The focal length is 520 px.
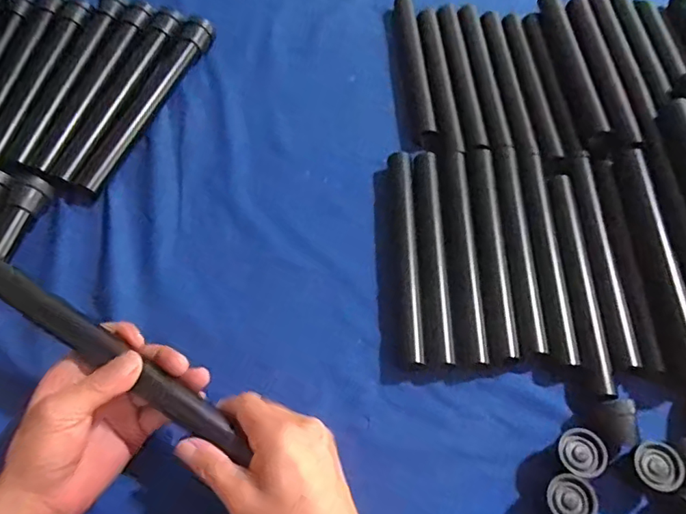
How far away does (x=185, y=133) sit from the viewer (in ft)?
1.820

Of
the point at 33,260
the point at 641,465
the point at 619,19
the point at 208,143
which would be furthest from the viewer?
the point at 619,19

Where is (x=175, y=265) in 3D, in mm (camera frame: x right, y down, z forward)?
(-155, 9, 478)

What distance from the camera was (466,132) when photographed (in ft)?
1.808

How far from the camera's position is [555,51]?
59.2 cm

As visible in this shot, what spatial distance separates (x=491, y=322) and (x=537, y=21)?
39.7cm

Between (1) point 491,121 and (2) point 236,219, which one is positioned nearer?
(2) point 236,219

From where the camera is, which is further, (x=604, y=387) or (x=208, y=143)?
(x=208, y=143)

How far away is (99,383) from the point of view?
0.333 meters

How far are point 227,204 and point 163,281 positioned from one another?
0.330 ft

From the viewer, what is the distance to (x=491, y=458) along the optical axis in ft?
1.313

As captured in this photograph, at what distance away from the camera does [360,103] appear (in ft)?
1.945

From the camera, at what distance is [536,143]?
0.545 metres

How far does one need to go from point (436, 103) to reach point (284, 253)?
0.768ft

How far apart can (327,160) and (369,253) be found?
0.120 metres

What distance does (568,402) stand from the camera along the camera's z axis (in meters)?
0.422

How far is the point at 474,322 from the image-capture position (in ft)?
1.450

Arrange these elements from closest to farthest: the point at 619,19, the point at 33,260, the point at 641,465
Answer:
1. the point at 641,465
2. the point at 33,260
3. the point at 619,19

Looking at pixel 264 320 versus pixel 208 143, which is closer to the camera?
pixel 264 320

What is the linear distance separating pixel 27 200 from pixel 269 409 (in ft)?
1.042

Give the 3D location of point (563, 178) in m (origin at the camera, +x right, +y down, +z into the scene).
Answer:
(0.216, -0.076, 0.522)

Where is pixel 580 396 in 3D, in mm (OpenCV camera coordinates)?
(195, 116, 422)

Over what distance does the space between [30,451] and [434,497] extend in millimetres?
283
